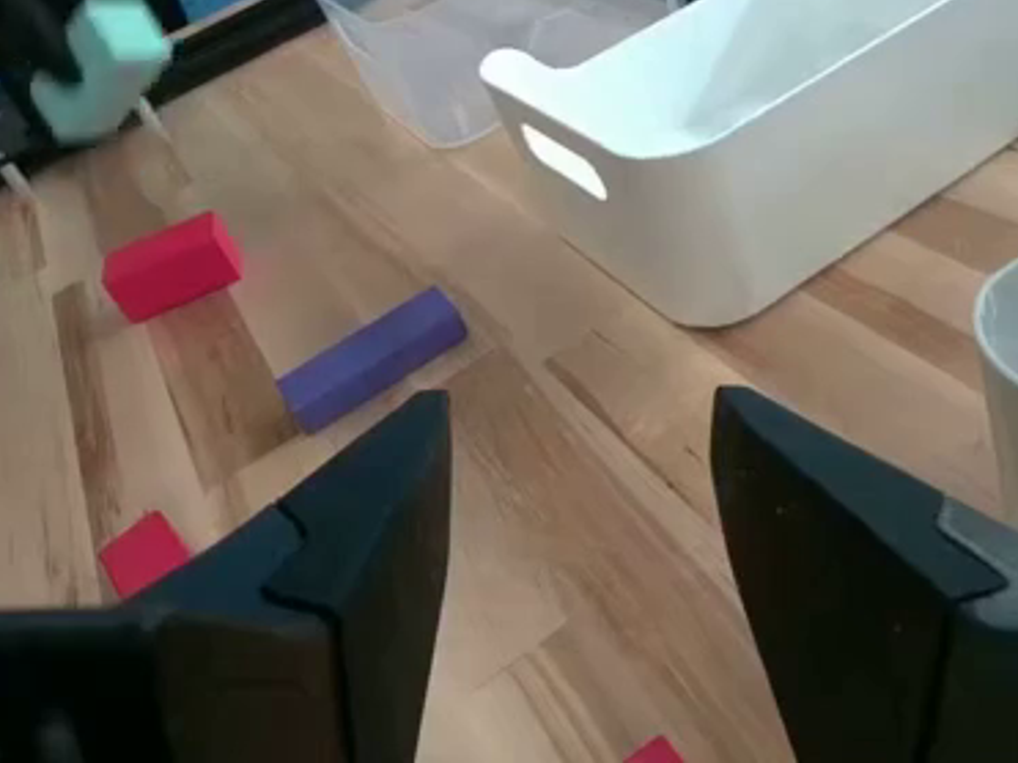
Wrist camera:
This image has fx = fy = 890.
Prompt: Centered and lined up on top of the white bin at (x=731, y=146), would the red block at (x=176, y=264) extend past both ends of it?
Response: no

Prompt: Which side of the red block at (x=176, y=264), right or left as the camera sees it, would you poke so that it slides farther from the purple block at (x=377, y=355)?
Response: right

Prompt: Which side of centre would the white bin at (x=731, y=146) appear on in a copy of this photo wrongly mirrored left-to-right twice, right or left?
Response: right

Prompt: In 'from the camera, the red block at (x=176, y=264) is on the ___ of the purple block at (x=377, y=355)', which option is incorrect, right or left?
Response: right

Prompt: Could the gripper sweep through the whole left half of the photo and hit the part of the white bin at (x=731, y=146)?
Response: no

